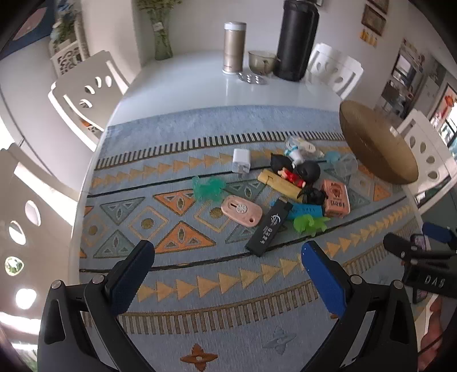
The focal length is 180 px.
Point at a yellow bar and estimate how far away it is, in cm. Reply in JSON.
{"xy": [278, 183], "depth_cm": 25.5}
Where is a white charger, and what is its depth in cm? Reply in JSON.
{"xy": [241, 160], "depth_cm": 25.8}
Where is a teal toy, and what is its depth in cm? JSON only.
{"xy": [206, 187], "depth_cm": 24.0}
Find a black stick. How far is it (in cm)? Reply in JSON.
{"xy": [268, 227], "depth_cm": 21.1}
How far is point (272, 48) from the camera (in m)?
0.75
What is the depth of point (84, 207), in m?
0.23
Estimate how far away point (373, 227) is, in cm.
22.9
